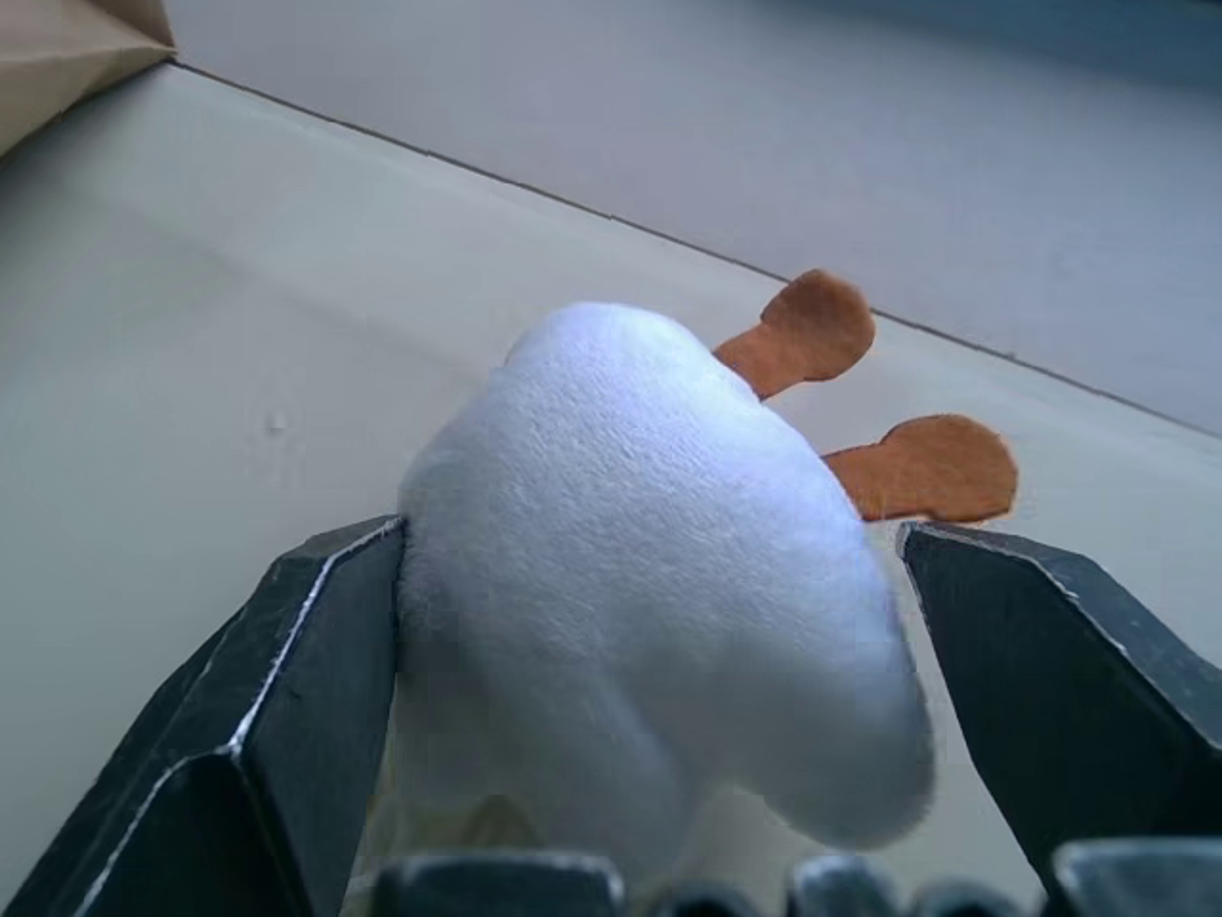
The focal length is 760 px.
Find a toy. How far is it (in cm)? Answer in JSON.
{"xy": [652, 575], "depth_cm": 8.1}
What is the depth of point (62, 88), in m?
0.18
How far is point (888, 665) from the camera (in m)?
0.08
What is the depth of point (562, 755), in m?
0.08
